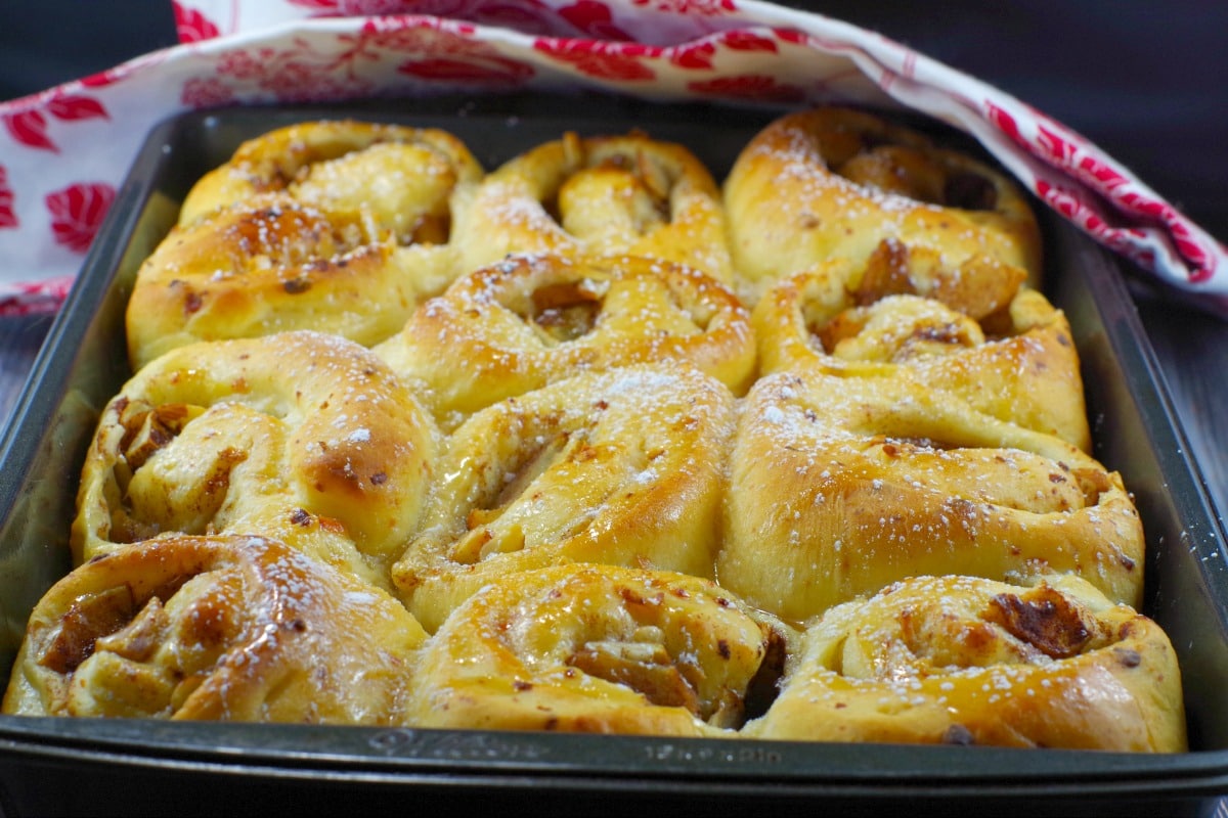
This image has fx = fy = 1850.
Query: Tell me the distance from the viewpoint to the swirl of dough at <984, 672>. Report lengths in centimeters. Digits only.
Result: 35.0
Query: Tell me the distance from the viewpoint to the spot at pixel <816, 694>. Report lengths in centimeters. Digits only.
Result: 35.3
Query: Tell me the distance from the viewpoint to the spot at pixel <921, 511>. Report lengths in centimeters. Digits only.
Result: 38.6
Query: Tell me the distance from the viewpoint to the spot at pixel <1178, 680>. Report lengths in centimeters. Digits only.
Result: 36.3
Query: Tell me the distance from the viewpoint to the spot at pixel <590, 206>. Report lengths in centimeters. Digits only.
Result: 49.6
